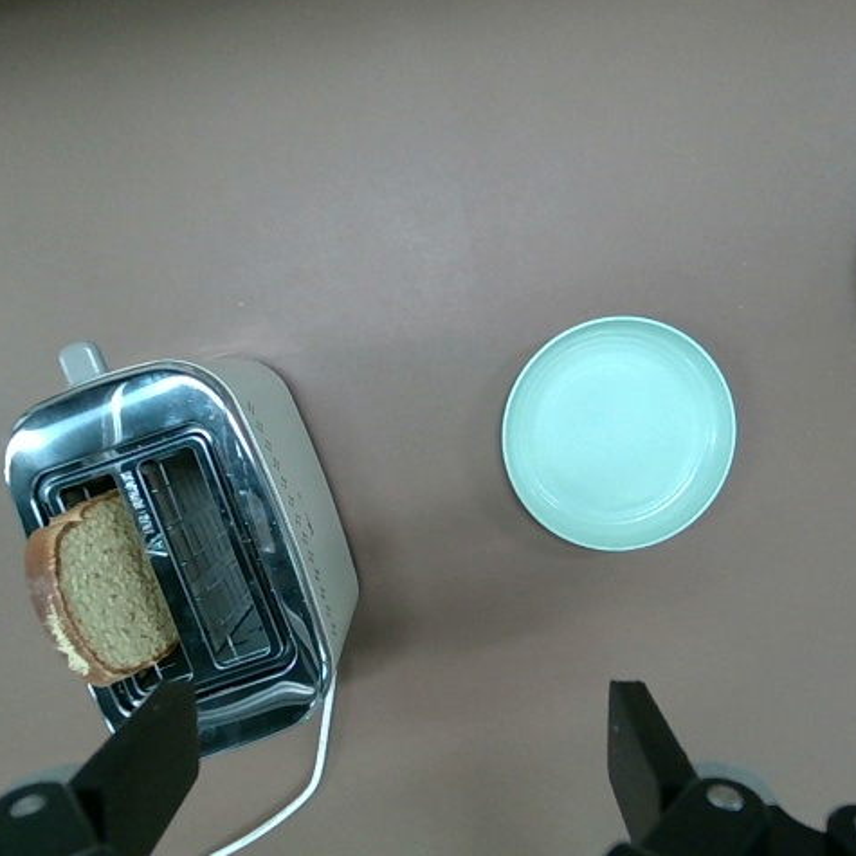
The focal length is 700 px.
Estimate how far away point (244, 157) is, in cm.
57.5
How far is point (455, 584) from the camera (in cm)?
62.1
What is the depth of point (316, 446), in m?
0.60
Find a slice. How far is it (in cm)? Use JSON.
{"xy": [96, 595], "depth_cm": 40.1}
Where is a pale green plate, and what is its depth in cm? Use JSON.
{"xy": [620, 413], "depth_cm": 60.2}
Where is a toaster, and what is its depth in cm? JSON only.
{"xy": [204, 449], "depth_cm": 42.0}
